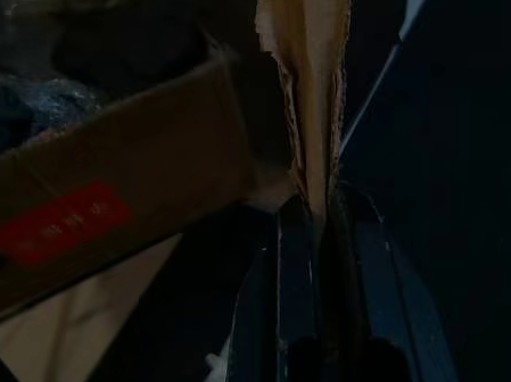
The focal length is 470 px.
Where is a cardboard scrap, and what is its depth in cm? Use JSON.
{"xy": [303, 8], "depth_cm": 9.6}
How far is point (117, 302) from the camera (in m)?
0.803
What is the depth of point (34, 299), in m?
0.375
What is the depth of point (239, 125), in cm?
37.4
